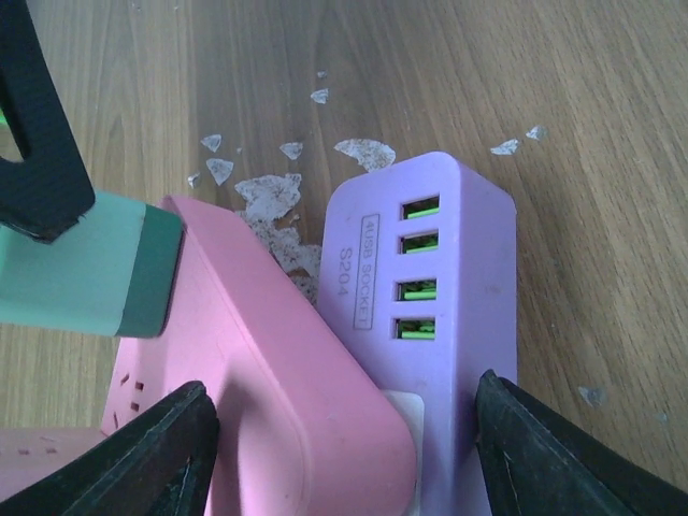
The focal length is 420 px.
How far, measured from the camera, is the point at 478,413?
0.308ft

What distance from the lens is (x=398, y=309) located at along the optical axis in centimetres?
10.4

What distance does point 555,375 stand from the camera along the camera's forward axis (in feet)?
0.41

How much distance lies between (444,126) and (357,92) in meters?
0.04

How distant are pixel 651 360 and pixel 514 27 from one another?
12.6cm

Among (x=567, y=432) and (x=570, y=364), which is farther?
(x=570, y=364)

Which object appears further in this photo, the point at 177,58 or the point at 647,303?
the point at 177,58

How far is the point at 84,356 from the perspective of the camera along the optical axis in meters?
0.20

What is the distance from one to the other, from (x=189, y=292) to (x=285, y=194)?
0.07 m

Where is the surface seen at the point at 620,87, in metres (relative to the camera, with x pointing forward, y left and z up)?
(0.138, -0.091, 0.057)

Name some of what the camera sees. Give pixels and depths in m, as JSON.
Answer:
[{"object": "purple power strip", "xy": [441, 270], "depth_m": 0.099}]

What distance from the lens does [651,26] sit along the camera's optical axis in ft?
0.46

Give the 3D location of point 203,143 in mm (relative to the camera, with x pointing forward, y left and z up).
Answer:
(205, 69, 57)

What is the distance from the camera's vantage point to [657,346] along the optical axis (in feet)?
0.38

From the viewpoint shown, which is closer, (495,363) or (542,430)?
(542,430)

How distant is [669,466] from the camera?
0.11 meters

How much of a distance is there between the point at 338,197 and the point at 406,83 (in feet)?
0.23

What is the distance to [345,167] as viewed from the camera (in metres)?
0.17
